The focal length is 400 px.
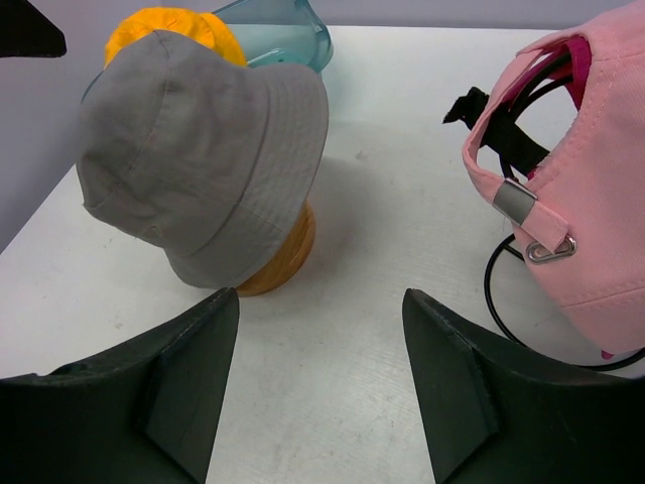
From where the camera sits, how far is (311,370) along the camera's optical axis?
1.250 ft

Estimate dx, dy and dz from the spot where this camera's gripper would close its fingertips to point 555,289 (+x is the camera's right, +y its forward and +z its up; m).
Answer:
(0.119, 0.045, -0.005)

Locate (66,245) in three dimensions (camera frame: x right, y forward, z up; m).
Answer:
(-0.367, 0.567, -0.007)

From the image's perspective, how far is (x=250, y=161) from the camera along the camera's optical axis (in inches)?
12.57

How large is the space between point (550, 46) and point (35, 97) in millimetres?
727

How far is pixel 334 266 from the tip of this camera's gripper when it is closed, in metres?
0.28

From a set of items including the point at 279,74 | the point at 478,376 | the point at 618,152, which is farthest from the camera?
the point at 279,74

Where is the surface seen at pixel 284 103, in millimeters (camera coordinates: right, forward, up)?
(-31, 348, 120)

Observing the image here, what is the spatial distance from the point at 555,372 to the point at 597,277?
5.51 inches

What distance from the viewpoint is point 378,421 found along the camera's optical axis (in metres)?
0.34

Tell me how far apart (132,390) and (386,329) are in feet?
1.09

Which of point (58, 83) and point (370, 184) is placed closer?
point (370, 184)

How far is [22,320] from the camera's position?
1.697 ft

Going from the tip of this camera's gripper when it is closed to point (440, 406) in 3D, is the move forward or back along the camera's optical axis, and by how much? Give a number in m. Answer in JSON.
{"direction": "back", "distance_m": 0.050}

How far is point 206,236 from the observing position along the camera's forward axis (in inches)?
12.72

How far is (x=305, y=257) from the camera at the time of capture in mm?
442

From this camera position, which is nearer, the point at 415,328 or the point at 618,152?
the point at 415,328

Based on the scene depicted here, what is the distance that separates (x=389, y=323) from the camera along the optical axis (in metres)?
0.38

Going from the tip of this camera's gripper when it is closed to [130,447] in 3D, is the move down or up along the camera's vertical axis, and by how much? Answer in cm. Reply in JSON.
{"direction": "down", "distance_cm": 1.7}

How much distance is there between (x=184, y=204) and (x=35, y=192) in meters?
0.53

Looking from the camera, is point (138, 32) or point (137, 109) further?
point (138, 32)

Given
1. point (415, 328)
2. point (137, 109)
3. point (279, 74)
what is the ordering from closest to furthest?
point (415, 328) → point (137, 109) → point (279, 74)

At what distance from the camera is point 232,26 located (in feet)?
2.06

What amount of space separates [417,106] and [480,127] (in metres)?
0.32

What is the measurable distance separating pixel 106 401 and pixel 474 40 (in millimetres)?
627

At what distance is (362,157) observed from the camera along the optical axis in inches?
19.59

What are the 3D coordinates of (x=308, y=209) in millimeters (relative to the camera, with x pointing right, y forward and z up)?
(-13, 460, 36)
